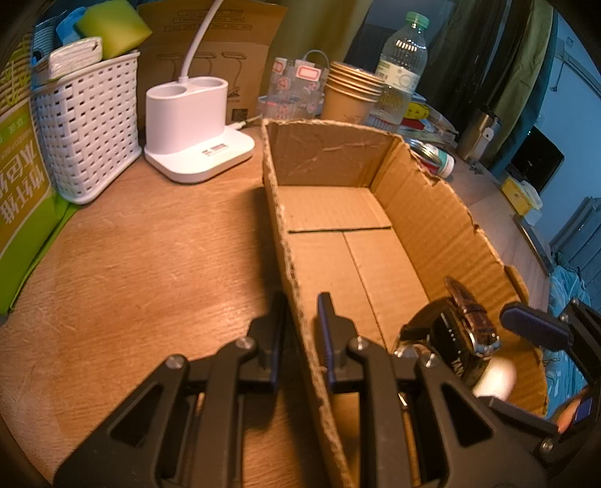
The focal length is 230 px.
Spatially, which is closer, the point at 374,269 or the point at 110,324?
the point at 110,324

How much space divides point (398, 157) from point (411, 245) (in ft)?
0.26

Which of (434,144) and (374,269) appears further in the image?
(434,144)

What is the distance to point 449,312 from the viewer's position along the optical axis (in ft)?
0.29

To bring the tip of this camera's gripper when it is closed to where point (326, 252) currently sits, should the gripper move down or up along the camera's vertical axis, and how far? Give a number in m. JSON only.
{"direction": "up", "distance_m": 0.028}

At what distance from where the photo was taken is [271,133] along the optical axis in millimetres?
159

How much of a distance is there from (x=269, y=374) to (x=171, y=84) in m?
0.25

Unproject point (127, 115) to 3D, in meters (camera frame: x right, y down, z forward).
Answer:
(-0.158, -0.118, 0.143)

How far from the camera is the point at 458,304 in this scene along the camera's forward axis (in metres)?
0.09

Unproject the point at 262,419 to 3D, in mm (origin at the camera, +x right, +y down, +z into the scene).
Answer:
(-18, 90, 92)

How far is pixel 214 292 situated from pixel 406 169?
17.9 cm

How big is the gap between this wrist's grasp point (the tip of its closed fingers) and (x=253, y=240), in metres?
0.06

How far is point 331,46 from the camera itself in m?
0.31

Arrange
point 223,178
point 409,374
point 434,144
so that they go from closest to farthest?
point 409,374
point 223,178
point 434,144

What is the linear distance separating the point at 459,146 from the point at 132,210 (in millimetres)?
684

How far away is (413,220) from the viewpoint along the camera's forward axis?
0.18 metres

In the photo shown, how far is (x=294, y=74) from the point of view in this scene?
190 mm

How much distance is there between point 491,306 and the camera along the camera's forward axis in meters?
0.11

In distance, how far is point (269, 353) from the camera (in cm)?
7.6

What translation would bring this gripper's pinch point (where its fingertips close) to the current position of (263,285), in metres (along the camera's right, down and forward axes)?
(-0.022, -0.008, 0.011)

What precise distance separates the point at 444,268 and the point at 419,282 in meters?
0.03

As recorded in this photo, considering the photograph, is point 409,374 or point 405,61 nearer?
point 409,374

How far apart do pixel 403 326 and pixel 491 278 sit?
0.224 feet

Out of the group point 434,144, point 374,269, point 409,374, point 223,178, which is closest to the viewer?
point 409,374

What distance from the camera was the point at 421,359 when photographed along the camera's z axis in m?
0.07

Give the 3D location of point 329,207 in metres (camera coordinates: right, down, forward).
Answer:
(0.027, -0.032, 0.198)

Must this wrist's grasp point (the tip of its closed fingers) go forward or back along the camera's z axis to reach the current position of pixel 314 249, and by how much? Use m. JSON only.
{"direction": "forward", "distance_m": 0.037}
